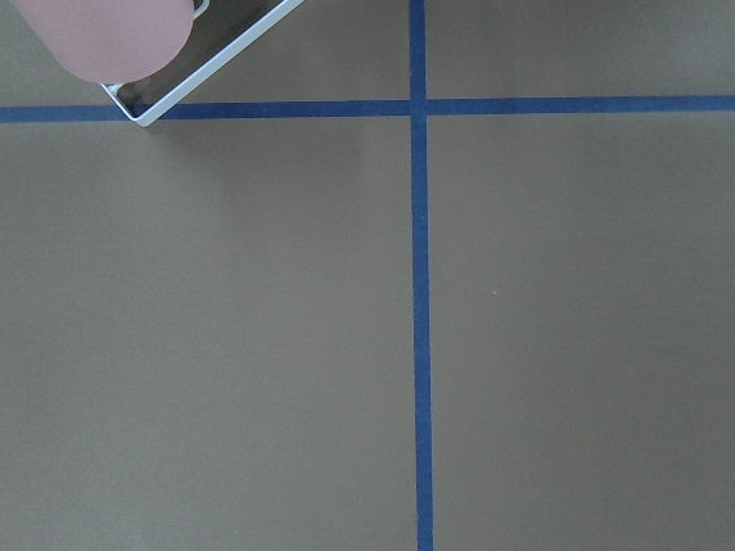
What's the length of the vector from the surface at (103, 421) to the surface at (202, 498) in mm?
Approximately 77 millimetres
Estimate how far from the lens the surface at (339, 175) is. (Unit: mm)
Approximately 368 millimetres
Range to the surface at (354, 410) in mm?
Approximately 365 millimetres
At what distance from the camera does the surface at (700, 303) appear in mm?
Approximately 364 millimetres
How far is the surface at (239, 31) from where the picture was taken in mm?
Approximately 370 millimetres
Let me know the depth of the surface at (202, 498). (Unit: mm)
Approximately 365 millimetres
Estimate the camera's range to the surface at (103, 421). (Unit: mm)
Approximately 367 millimetres
The surface at (332, 360): less than 200 millimetres from camera? Return a boolean.
False
